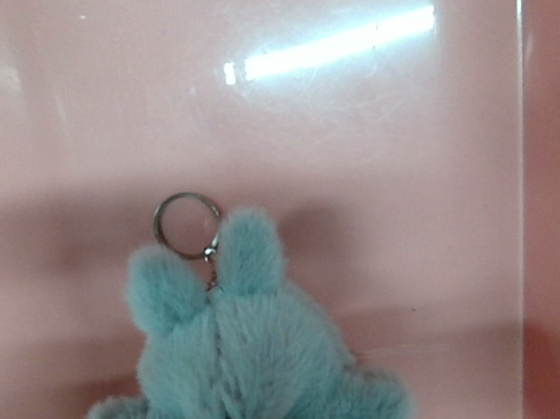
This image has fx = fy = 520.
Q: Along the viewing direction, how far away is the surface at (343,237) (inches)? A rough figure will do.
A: That's 7 in.
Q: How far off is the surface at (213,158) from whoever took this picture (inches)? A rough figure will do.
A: About 7 in.
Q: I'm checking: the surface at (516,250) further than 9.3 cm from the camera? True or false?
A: True.
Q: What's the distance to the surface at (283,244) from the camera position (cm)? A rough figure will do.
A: It's 19 cm away.
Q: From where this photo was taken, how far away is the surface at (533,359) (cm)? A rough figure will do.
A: I'd say 18 cm.
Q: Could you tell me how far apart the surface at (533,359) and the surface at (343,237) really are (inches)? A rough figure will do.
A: The distance is about 3 in.
